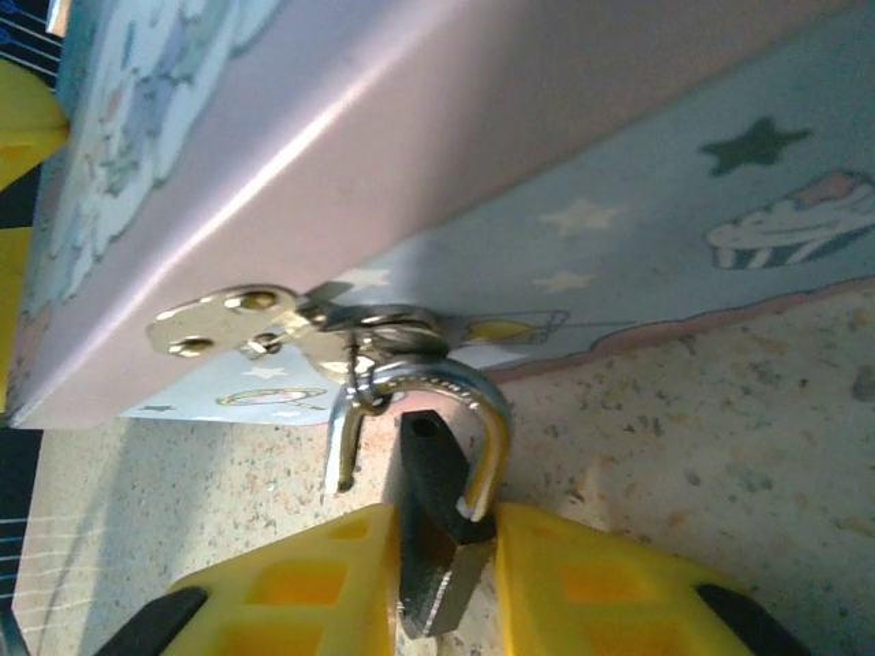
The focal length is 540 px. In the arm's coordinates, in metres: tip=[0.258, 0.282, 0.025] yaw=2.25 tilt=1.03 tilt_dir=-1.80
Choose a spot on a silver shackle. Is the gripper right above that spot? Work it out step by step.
Silver shackle: at (472, 397)
Spot straight below the gripper: (447, 532)
Offset right in the picture ≈ 0.021 m
Offset up in the picture ≈ 0.019 m
Picture right, in the arm's axes = (cos(yaw), sin(yaw)) = (cos(2.25), sin(2.25)) = (-0.628, 0.778)
Picture up, in the arm's axes = (-sin(yaw), cos(yaw)) = (-0.778, -0.628)
Move = offset right · picture right + offset up · picture up = 0.021 · (-0.628, 0.778) + 0.019 · (-0.778, -0.628) = (-0.028, 0.004) m
New position = tip + move = (0.258, 0.282) + (-0.028, 0.004) = (0.230, 0.286) m
Length of the move = √((-0.028)² + 0.004²) = 0.028 m
Lined up (within 0.02 m)? 0.028 ≥ 0.02, so no
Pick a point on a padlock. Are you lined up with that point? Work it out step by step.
Padlock: at (431, 472)
Spot straight below the gripper: (447, 532)
Offset right in the picture ≈ 0.000 m
Offset up in the picture ≈ 0.010 m
Picture right, in the arm's axes = (cos(yaw), sin(yaw)) = (cos(2.25), sin(2.25)) = (-0.628, 0.778)
Picture up, in the arm's axes = (-sin(yaw), cos(yaw)) = (-0.778, -0.628)
Move = offset right · picture right + offset up · picture up = 0.000 · (-0.628, 0.778) + 0.010 · (-0.778, -0.628) = (-0.008, -0.006) m
New position = tip + move = (0.258, 0.282) + (-0.008, -0.006) = (0.250, 0.276) m
Length of the move = √((-0.008)² + (-0.006)²) = 0.010 m
Lined up (within 0.02 m)? 0.010 < 0.02, so yes
